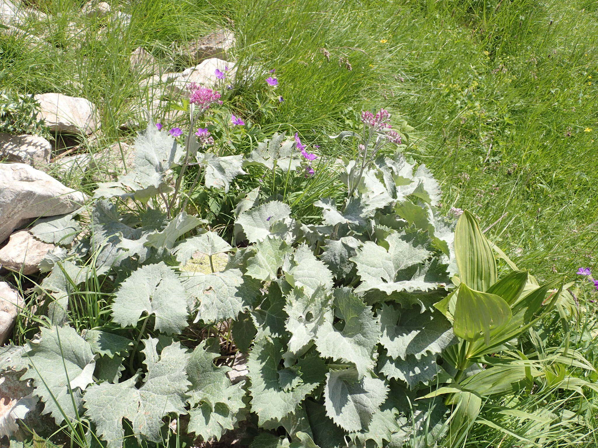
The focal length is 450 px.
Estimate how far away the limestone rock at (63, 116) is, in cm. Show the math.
Endpoints: (36, 115), (99, 124)
True size ≈ 36.3 cm
Size in pixels = √((99 − 36)² + (124 − 115)²) = 64 px
Depth = focal length × true size / size in pixels = 450 × 36.3 / 64 = 255.2 cm
